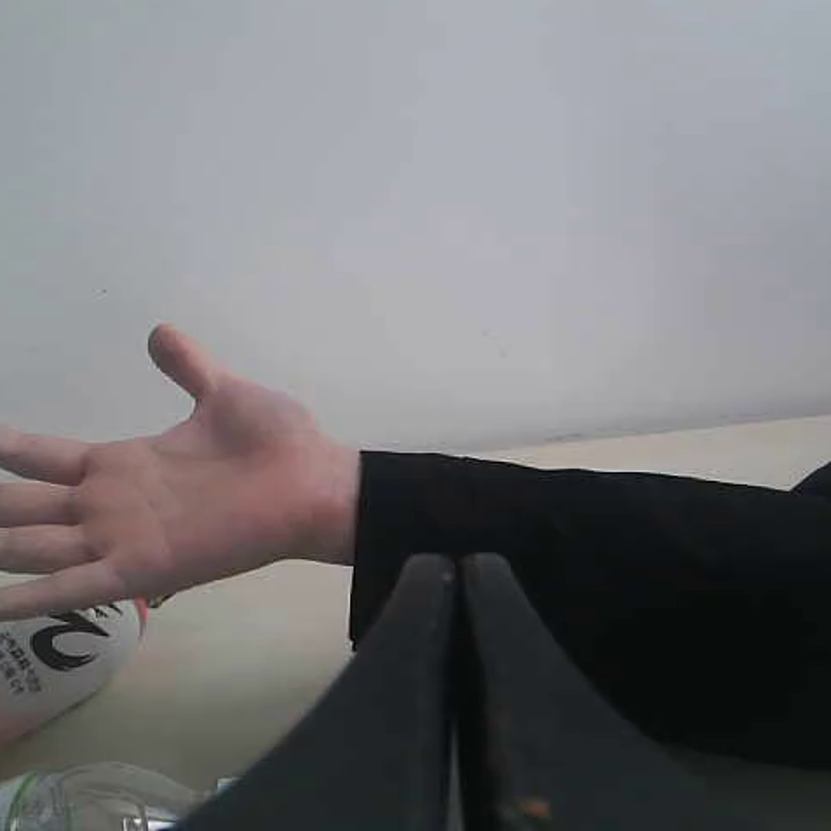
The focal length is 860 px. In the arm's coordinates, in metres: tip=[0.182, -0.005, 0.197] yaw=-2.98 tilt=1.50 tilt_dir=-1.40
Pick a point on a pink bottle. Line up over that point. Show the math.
Pink bottle: pixel (2, 683)
Going straight down, the gripper lands: below the image
Offset right in the image ≈ -0.235 m
Offset up in the image ≈ 0.225 m
Image right, in the arm's axes = (cos(yaw), sin(yaw)) = (cos(-2.98), sin(-2.98)) = (-0.987, -0.161)
Image up, in the arm's axes = (-sin(yaw), cos(yaw)) = (0.161, -0.987)
Move = offset right · image right + offset up · image up = -0.235 · (-0.987, -0.161) + 0.225 · (0.161, -0.987) = (0.268, -0.184) m
Goal = tip + move = (0.182, -0.005) + (0.268, -0.184) = (0.450, -0.189) m
Length of the move = √(0.268² + (-0.184)²) = 0.325 m
Lined up to begin with (within 0.02 m)? 0.325 ≥ 0.02, so no
